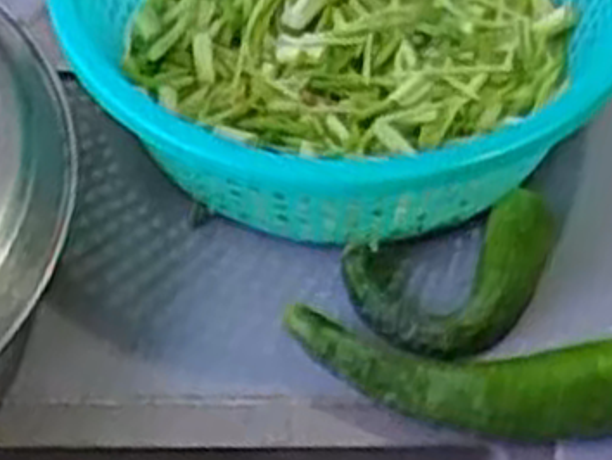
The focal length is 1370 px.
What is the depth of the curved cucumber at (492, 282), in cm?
62.2
